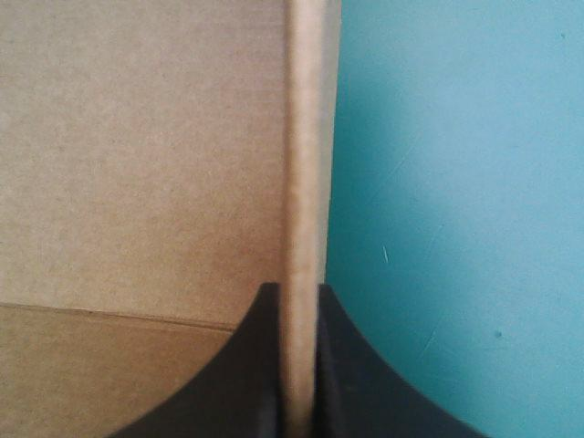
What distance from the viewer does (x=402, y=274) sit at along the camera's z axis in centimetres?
27.2

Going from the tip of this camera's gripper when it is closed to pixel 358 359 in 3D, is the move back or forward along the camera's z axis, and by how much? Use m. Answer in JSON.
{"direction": "back", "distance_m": 0.040}

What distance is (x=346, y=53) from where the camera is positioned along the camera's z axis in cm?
28.6

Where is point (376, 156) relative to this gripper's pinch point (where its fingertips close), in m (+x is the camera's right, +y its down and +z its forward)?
(0.051, -0.058, 0.156)

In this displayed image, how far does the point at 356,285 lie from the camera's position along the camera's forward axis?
27.9cm

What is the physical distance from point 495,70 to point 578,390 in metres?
0.183

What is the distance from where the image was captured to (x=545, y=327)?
0.825 feet

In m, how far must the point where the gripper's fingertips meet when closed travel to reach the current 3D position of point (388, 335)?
0.169

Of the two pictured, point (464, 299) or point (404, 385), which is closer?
point (404, 385)

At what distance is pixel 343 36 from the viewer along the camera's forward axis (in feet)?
0.941

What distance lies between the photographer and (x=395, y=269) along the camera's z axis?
27.4 centimetres

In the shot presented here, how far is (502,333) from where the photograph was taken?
257 mm

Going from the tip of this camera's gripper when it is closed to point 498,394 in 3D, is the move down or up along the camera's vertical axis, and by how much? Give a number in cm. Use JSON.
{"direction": "down", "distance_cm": 7.9}

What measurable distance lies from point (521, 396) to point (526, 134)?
0.147 meters

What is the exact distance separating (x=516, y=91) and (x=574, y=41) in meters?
0.040

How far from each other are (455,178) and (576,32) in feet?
0.335

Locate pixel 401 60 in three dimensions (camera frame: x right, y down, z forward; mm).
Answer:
(67, -84, 277)

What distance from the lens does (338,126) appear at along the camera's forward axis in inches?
11.24

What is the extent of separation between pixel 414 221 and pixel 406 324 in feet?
0.203

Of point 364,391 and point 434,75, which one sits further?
point 434,75

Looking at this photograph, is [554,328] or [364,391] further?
[554,328]

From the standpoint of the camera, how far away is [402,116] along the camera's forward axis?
0.275 meters

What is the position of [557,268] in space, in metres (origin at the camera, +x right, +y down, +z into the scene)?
(0.147, 0.039, 0.251)

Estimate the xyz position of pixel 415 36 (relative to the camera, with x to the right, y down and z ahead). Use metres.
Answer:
(0.075, -0.098, 0.275)
